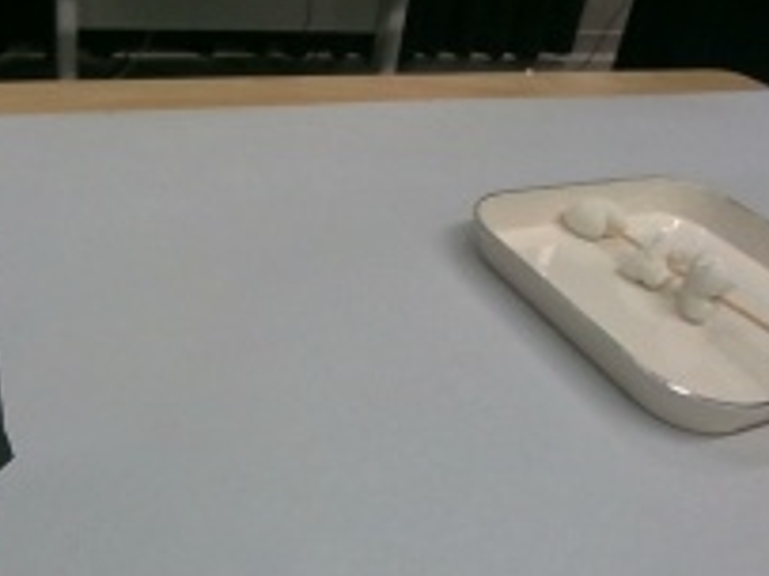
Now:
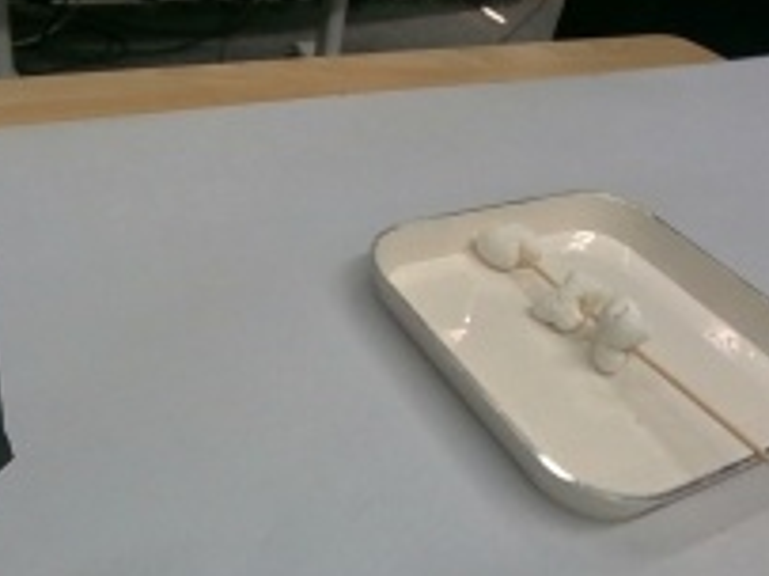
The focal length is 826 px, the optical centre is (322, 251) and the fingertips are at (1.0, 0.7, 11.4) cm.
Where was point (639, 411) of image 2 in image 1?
[728, 353]
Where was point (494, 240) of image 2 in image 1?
[582, 212]
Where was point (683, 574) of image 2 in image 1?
out of view
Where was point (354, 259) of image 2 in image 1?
[453, 224]
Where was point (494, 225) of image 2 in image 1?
[581, 199]
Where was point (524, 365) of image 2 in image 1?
[620, 313]
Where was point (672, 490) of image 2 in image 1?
out of view
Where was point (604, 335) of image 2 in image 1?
[692, 285]
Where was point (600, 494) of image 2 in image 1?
[711, 404]
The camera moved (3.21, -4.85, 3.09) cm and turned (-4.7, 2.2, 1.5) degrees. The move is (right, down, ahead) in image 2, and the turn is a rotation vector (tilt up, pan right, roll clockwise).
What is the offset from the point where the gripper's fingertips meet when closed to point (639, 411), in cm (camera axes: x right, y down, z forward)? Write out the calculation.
Same point in image 1: (728, 353)
Lens distortion: small
Corrected for the turn = (728, 353) rotated by (4.7, -2.2, -1.5) degrees = (689, 274)
Disparity in y = 274 - 411 = -137 px
Pixels from centre = 274 - 251 = 23 px
Depth = (focal length * move down - pixels from centre * move ahead) / disparity = (826 * (-4.85) - 23 * 3.09) / (-137) = (-4006.1 - 71.07) / (-137) = -4077.17 / (-137) = 29.8 cm
Right of the camera = (x - centre x) * depth / focal length = (639 - 322) * 29.8 / 826 = 11.4 cm
Down from the camera = (y - centre y) * depth / focal length = (411 - 251) * 29.8 / 826 = 5.8 cm
From the fingertips = (right, down, depth) - fingertips = (11.4, 5.8, 29.8) - (1.0, 0.7, 11.4) = (10.4, 5.1, 18.4) cm
Between the fingers? no
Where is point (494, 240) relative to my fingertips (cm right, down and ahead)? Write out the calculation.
Same point in image 1: (582, 212)
Lens distortion: small
Corrected for the turn = (582, 212) rotated by (4.7, -2.2, -1.5) degrees = (547, 138)
Disparity in y = 138 - 240 = -102 px
Pixels from centre = 138 - 251 = -113 px
Depth = (focal length * move down - pixels from centre * move ahead) / disparity = (826 * (-4.85) - (-113) * 3.09) / (-102) = (-4006.1 - (-349.17)) / (-102) = -3656.93 / (-102) = 35.9 cm
Right of the camera = (x - centre x) * depth / focal length = (494 - 322) * 35.9 / 826 = 7.5 cm
Down from the camera = (y - centre y) * depth / focal length = (240 - 251) * 35.9 / 826 = -0.5 cm
From the fingertips = (right, down, depth) - fingertips = (7.5, -0.5, 35.9) - (1.0, 0.7, 11.4) = (6.5, -1.2, 24.5) cm
Between the fingers? no
